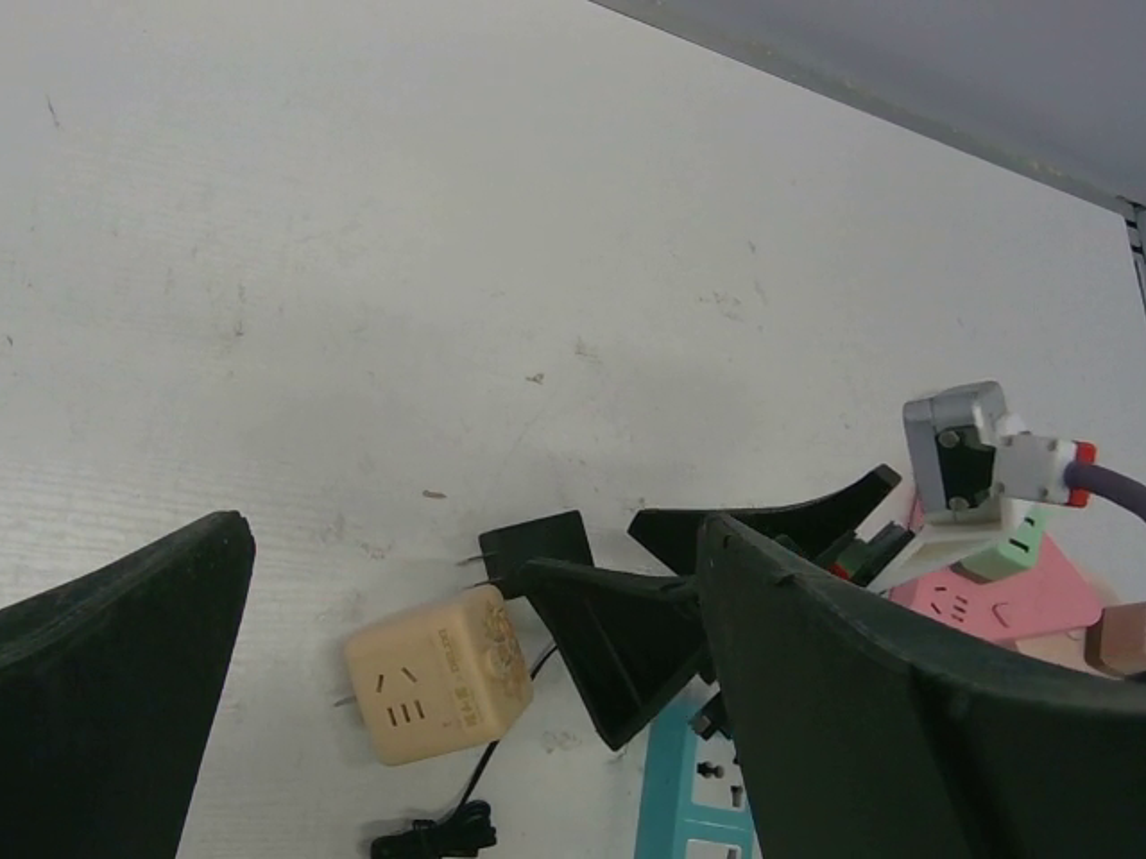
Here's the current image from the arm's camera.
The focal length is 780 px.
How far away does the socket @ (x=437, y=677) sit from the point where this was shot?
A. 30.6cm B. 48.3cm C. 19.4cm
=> A.
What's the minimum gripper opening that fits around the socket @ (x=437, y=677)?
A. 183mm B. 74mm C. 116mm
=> B.
